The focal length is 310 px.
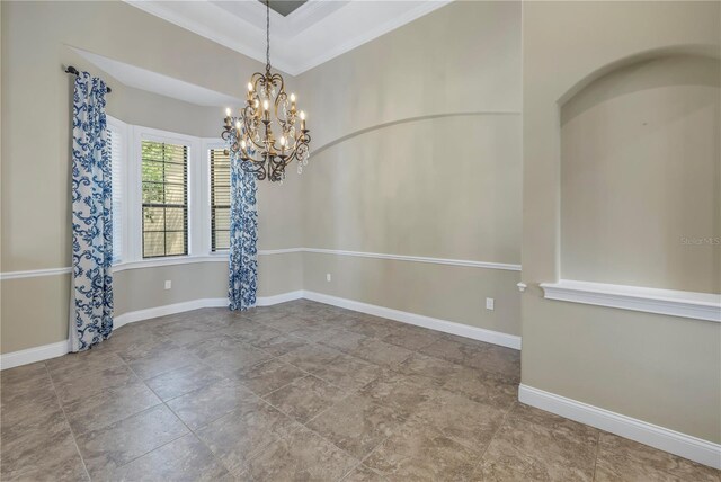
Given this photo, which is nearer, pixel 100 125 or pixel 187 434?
pixel 187 434

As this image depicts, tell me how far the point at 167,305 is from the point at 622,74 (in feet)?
19.1

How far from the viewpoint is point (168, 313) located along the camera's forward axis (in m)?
4.78

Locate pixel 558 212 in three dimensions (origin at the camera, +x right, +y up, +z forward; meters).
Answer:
(1.48, 0.21, 2.34)

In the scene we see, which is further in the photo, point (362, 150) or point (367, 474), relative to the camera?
point (362, 150)

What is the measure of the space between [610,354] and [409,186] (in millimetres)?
2837

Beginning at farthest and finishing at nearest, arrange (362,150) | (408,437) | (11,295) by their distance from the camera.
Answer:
(362,150) → (11,295) → (408,437)

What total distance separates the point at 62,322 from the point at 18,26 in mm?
3012

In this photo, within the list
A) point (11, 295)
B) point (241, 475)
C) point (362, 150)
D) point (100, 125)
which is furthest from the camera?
point (362, 150)

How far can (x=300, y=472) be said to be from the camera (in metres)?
1.80

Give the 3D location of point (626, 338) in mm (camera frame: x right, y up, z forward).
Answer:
(1769, -647, 2086)

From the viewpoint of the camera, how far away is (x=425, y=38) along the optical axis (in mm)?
3949

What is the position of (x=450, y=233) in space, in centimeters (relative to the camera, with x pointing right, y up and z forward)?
(113, 9, 396)

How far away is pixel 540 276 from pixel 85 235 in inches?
180

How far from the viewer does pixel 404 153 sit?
434cm

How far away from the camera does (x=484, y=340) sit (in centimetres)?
370

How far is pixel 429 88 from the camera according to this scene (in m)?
3.92

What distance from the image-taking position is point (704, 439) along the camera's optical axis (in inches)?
73.4

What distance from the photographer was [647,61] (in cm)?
205

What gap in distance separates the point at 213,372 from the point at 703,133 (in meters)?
4.15

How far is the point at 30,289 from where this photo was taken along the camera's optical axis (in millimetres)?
3217

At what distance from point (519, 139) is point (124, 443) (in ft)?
13.9

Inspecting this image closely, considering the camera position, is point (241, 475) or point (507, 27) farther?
point (507, 27)
